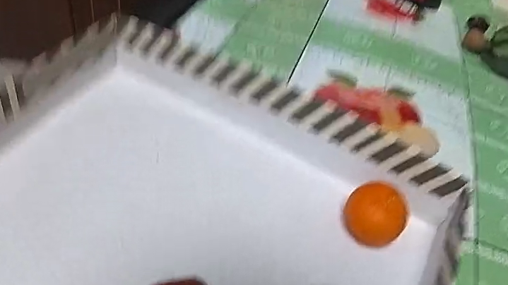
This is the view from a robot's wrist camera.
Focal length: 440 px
Which vertical rule-of-thirds line is the orange seen at (374, 214) farther from: right or left?
left
On which side should I place a label so it sits over the orange seen at (374, 214), right or left?
right
